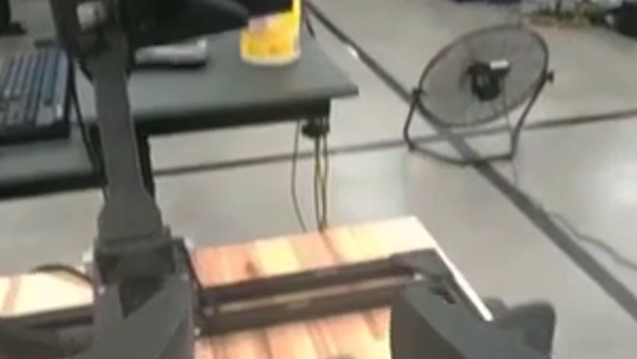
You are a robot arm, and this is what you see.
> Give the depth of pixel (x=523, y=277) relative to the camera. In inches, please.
94.7 in
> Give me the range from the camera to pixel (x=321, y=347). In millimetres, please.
797 mm
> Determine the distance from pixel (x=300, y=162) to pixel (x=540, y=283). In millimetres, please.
1146 mm
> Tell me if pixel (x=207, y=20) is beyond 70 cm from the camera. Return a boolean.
False
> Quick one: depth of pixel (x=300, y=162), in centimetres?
306.1 cm
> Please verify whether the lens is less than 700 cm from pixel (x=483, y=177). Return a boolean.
True
